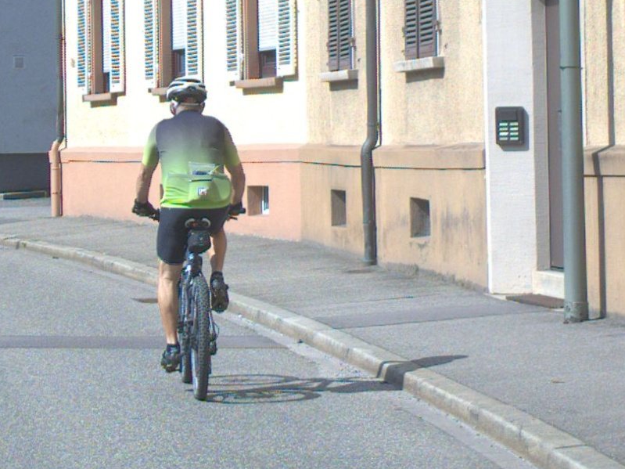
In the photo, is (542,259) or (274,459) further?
(542,259)

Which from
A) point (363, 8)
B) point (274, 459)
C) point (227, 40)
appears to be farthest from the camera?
point (227, 40)

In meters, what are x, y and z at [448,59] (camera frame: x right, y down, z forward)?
(1.13, -1.45, 22.32)

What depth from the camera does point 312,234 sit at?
28.7m

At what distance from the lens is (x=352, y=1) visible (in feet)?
88.3

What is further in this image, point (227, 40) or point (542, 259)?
point (227, 40)

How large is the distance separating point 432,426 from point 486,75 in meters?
8.11

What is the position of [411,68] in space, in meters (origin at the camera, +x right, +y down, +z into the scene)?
(0.89, -1.48, 24.16)

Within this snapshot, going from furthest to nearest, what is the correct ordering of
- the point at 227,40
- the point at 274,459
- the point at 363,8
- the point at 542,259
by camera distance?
the point at 227,40, the point at 363,8, the point at 542,259, the point at 274,459

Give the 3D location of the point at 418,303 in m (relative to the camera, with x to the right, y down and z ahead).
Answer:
(0.80, 0.51, 20.28)

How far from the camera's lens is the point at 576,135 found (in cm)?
2030

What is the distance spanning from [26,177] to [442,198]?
2748 centimetres

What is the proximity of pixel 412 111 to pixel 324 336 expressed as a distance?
5.77 m

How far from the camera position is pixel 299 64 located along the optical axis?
2882cm

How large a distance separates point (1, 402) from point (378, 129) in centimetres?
1157

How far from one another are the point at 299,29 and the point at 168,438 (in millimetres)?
16340

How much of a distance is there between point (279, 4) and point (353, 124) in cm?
361

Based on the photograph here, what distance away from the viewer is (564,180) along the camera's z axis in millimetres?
20226

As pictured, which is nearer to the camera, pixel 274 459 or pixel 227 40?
pixel 274 459

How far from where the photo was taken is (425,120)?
23588mm

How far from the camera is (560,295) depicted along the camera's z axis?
20.0 m

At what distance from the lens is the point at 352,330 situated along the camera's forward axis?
18708 mm

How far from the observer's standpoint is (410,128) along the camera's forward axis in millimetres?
24277
